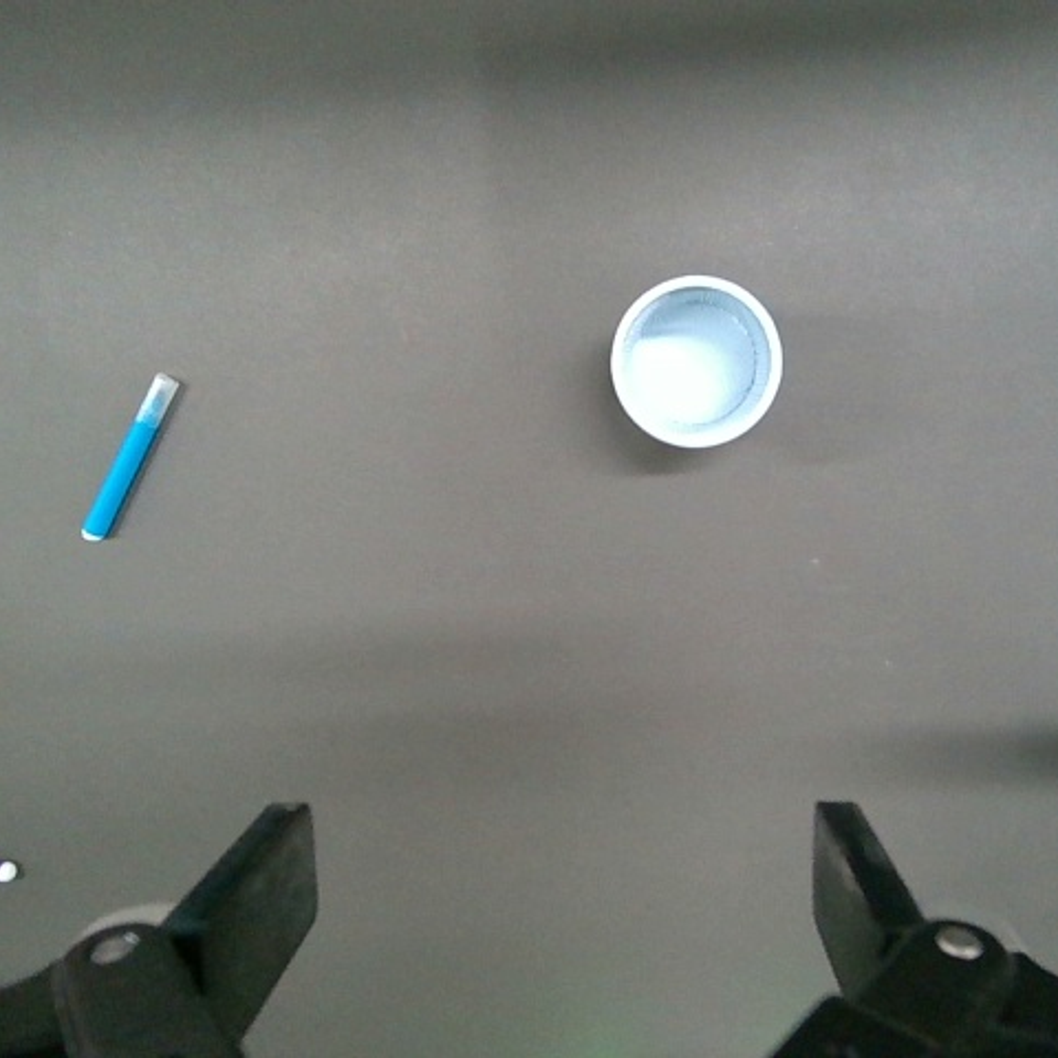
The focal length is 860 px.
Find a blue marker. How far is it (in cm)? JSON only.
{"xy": [139, 439], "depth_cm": 59.1}
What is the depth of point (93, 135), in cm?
55.9
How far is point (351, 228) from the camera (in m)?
0.555
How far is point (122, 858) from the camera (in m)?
0.666
